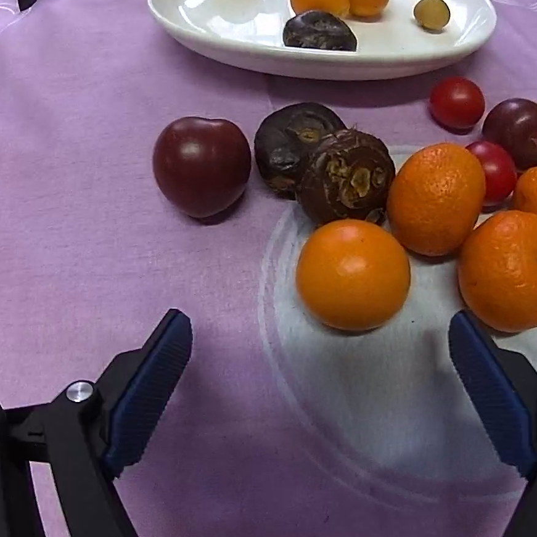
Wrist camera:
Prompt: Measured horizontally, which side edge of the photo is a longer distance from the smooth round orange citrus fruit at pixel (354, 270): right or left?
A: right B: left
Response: B

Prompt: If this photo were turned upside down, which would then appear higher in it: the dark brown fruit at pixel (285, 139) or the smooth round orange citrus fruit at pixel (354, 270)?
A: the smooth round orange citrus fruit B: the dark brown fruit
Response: A

